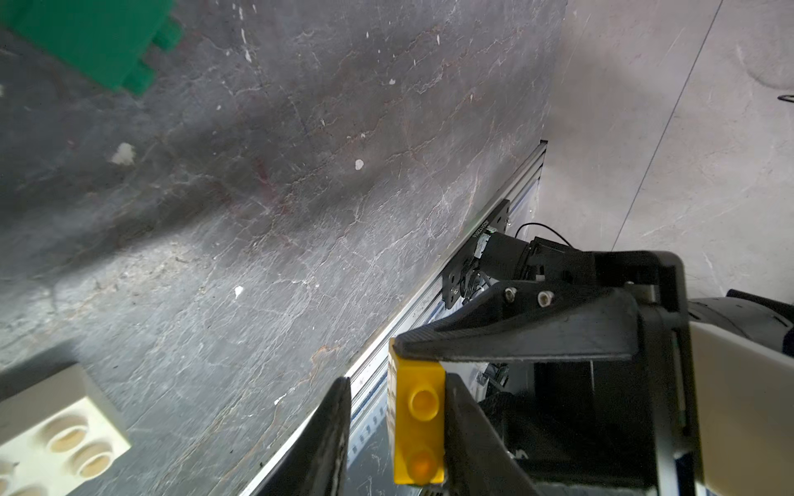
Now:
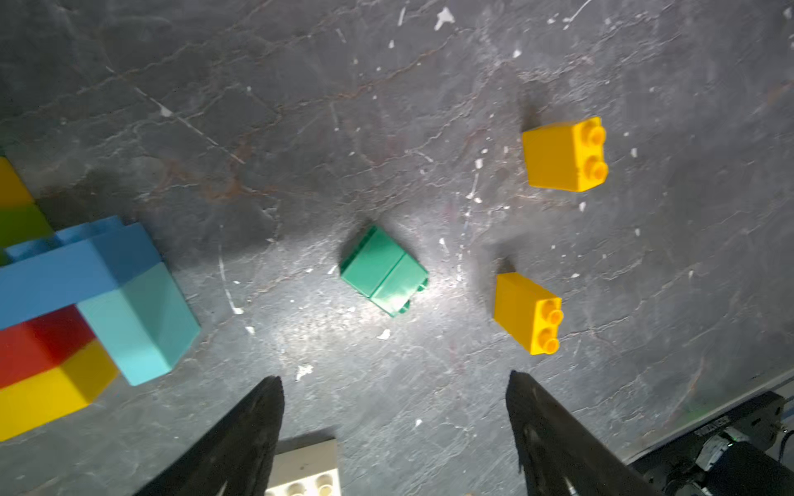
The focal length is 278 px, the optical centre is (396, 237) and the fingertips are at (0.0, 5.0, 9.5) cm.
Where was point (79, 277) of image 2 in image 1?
out of view
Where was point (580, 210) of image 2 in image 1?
out of view
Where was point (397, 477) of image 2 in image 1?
[227, 370]
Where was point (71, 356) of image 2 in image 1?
out of view
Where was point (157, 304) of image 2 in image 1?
out of view
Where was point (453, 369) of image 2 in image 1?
[272, 208]
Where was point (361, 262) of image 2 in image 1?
out of view
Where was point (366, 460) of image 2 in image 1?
[164, 370]
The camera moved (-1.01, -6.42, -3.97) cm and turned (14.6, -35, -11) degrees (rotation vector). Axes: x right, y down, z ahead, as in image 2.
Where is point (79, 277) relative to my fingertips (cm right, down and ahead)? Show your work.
Match in image 1: out of view, so can't triangulate
Estimated depth ≈ 10.1 cm
Right of the camera = (x - centre x) * depth / focal length = (79 - 396) * 10.1 / 278 = -11.5 cm
Down from the camera = (y - centre y) * depth / focal length = (277 - 237) * 10.1 / 278 = 1.5 cm
Offset = (right, down, depth) - fingertips = (-11.5, 1.5, 10.1) - (0.0, 5.0, 9.5) = (-11.5, -3.5, 0.6) cm
If I closed now, would that point be between the fingertips? no
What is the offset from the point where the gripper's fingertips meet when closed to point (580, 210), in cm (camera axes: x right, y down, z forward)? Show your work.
Match in image 1: out of view, so can't triangulate
Estimated depth ≈ 19.0 cm
Right of the camera = (x - centre x) * depth / focal length = (580 - 396) * 19.0 / 278 = 12.6 cm
Down from the camera = (y - centre y) * depth / focal length = (210 - 237) * 19.0 / 278 = -1.8 cm
Offset = (right, down, depth) - fingertips = (12.6, -1.8, 19.0) - (0.0, 5.0, 9.5) = (12.6, -6.8, 9.5) cm
If I closed now, would that point be between the fingertips? no
